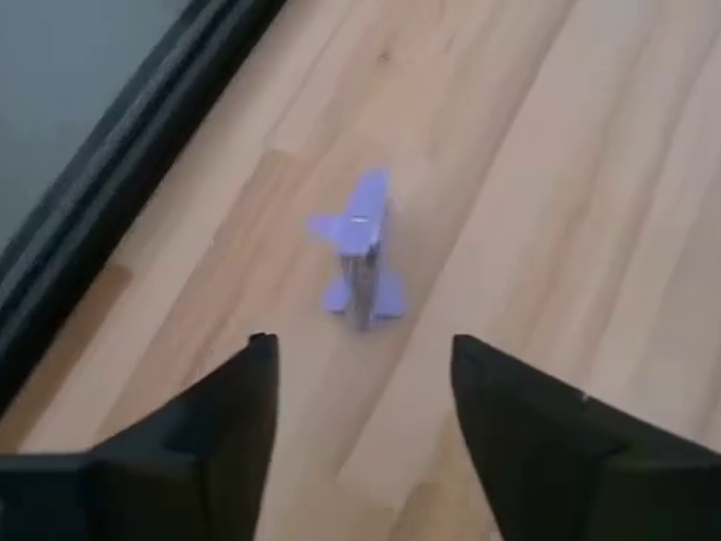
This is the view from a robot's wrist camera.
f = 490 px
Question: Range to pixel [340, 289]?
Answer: 18.5 cm

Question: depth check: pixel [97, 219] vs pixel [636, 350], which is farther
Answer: pixel [97, 219]

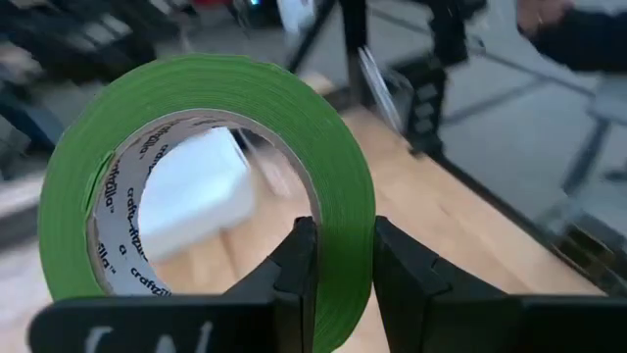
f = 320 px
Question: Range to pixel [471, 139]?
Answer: 196.5 cm

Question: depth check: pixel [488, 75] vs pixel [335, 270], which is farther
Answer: pixel [488, 75]

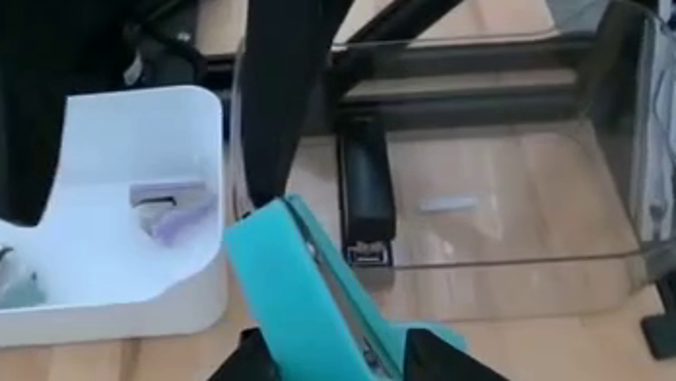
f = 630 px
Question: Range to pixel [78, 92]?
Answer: 43.4 cm

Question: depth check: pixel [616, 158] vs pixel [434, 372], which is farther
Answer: pixel [616, 158]

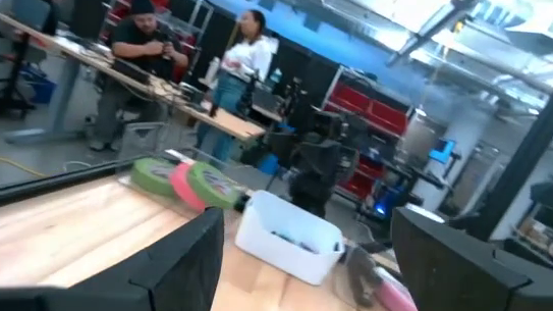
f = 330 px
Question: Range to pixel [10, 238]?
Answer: 38.6 cm

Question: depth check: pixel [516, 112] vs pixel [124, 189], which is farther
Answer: pixel [516, 112]

